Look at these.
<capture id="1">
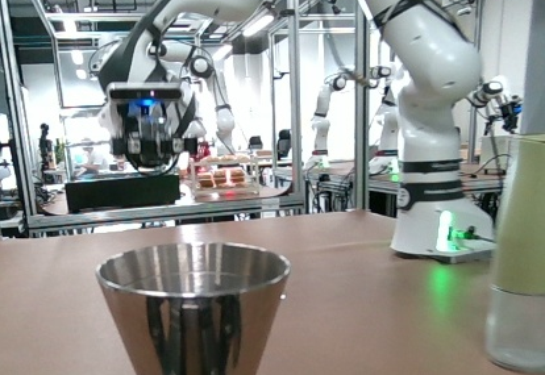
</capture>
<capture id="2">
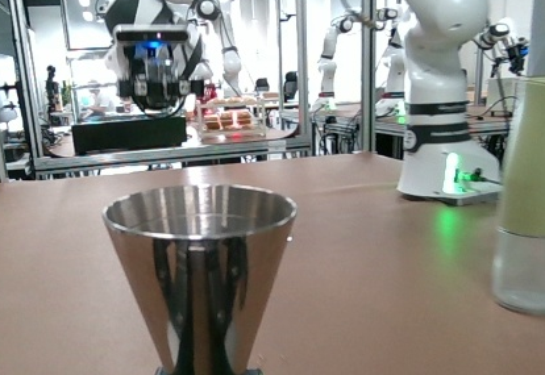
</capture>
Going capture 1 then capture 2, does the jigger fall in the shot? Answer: no
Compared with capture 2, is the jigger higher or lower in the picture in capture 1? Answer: lower
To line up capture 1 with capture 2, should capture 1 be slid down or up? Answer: up
